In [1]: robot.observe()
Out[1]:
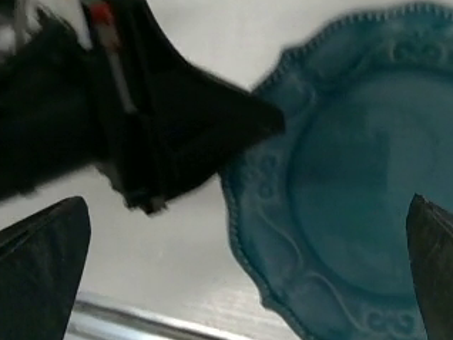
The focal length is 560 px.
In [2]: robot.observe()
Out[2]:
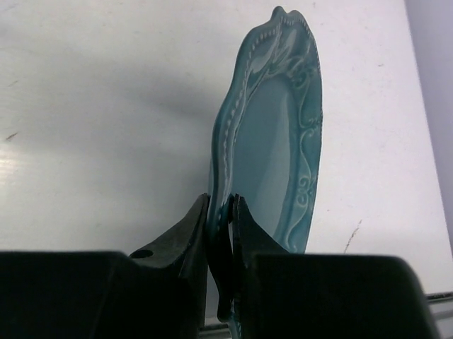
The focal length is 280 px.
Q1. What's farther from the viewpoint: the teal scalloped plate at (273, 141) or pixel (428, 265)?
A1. Pixel (428, 265).

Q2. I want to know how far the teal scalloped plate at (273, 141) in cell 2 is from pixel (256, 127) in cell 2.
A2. 0.025 metres.

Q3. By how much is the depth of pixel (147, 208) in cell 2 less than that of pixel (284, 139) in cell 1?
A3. 0.120 metres.

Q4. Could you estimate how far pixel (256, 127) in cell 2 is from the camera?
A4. 0.167 metres.

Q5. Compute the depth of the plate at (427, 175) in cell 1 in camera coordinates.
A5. 0.322 metres.

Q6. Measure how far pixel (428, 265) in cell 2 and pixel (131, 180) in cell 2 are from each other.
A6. 0.403 metres.

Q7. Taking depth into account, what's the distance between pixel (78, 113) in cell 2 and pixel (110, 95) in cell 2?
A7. 0.027 metres.

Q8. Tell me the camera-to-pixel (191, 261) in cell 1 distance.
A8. 0.416 metres.

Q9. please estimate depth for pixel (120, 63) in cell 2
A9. 0.212 metres.

